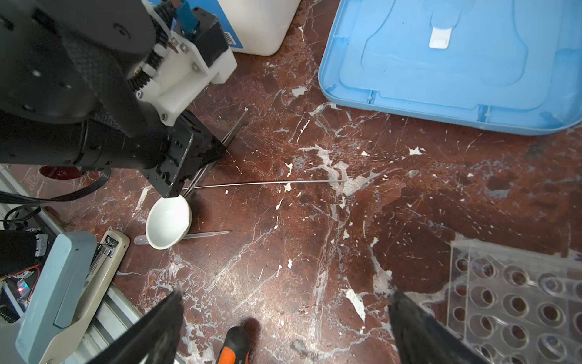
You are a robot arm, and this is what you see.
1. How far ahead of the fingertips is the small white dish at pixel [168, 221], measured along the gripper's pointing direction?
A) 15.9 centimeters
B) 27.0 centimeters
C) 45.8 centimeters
A
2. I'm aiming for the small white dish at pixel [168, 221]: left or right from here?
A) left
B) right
A
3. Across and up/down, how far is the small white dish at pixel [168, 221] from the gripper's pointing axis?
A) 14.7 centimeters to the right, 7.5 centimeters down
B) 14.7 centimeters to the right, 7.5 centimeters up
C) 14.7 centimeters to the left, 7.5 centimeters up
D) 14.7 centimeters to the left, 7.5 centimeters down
D
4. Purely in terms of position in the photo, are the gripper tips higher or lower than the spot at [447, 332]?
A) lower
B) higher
B
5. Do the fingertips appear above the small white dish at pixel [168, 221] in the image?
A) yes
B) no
B
